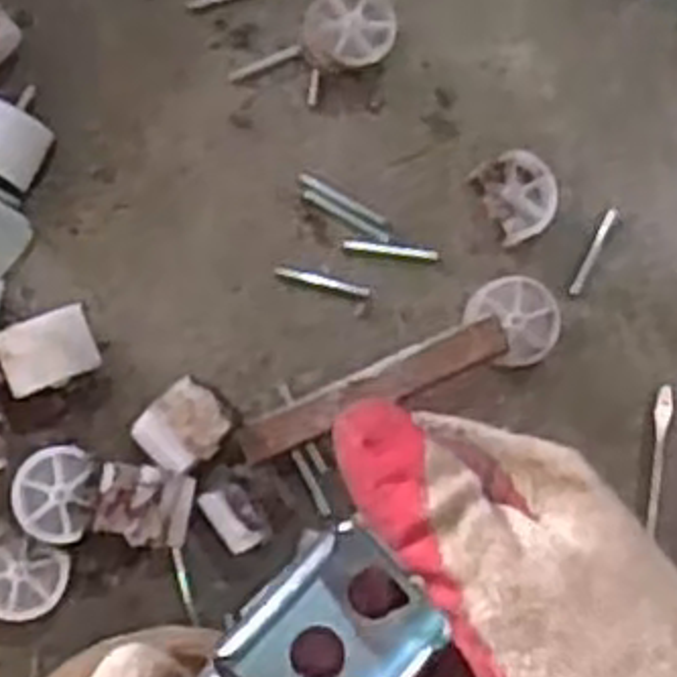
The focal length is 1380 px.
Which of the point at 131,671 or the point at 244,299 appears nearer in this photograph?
the point at 131,671

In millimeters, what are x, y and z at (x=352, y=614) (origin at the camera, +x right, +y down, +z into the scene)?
(4, 79, 400)

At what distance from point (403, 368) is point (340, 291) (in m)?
0.05

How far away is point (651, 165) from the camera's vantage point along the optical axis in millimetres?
567

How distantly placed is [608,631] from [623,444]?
21.9 cm

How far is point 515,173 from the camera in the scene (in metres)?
0.53

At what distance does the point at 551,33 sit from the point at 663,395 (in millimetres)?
155

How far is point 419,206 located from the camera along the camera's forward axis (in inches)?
21.80

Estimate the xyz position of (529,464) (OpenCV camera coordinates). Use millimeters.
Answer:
(51, 34, 374)

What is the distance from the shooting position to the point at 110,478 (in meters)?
0.51

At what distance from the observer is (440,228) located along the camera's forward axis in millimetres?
553

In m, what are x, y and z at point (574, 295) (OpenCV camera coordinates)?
(0.094, -0.017, 0.553)

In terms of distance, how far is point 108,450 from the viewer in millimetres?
538

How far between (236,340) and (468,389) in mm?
95

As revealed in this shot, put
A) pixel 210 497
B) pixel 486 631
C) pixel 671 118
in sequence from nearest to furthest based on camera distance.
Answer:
pixel 486 631 → pixel 210 497 → pixel 671 118

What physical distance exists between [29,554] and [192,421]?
0.08m

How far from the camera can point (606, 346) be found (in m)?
0.55

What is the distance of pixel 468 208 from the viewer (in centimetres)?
55.3

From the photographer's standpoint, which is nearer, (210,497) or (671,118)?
(210,497)

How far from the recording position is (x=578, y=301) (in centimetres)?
55.2

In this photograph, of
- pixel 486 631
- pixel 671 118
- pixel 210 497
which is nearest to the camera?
pixel 486 631

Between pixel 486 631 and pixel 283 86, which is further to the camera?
pixel 283 86

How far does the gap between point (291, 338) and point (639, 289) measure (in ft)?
0.46
